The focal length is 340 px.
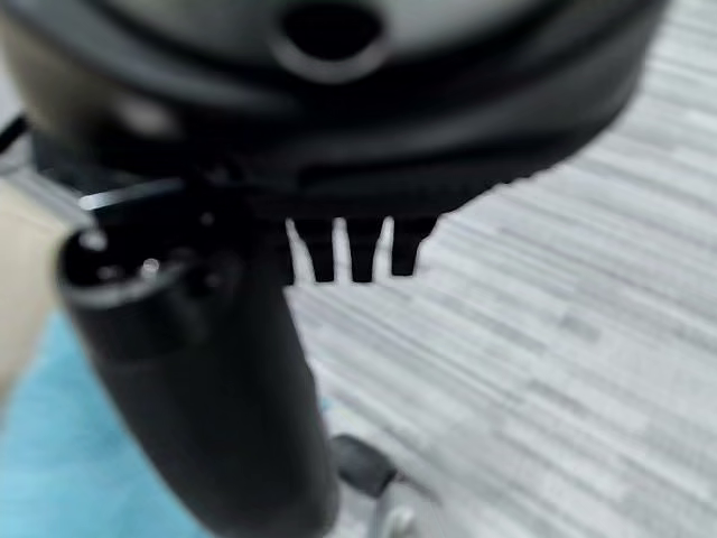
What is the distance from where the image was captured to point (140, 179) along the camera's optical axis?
0.221ft

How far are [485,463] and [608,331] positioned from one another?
303 millimetres

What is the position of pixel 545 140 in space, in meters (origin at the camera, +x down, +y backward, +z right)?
(-0.025, -0.061, 0.034)

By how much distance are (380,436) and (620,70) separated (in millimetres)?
598

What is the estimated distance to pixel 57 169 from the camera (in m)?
0.063

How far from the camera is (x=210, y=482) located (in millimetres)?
98

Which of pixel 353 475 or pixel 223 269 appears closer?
pixel 223 269

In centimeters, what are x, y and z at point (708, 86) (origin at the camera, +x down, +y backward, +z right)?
(-42.2, -71.6, 76.7)

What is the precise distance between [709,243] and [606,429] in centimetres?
39.4

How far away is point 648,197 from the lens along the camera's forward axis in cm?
65.2

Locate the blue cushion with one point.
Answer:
[55,460]

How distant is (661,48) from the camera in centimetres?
77.0

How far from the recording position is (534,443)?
1.733 feet

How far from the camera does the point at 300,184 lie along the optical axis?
64mm

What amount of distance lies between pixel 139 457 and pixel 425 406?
415mm

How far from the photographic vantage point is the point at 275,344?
9.9cm

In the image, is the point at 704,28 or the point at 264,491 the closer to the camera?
the point at 264,491
